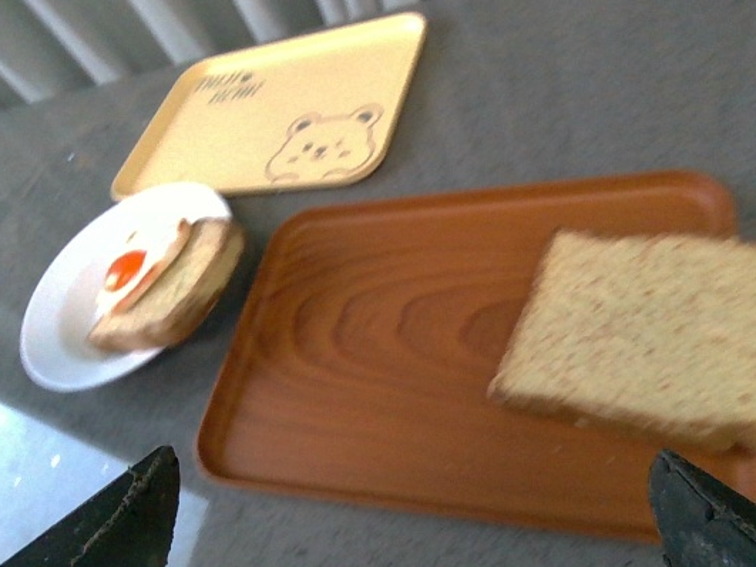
<question>what is distance of the wooden tray located at 382,312 to the camera
Tell me briefly.</question>
<answer>37.7cm or so.</answer>
<question>How far forward must the end effector still travel before its fingertips draw level with the plate located at 61,362? Tell me briefly.</question>
<answer>Close to 29.3cm.</answer>
<question>For alignment with the plate located at 61,362, what lateral step should the arm take? Answer in a sentence.</question>
<answer>I'd say 24.7cm to the left.</answer>
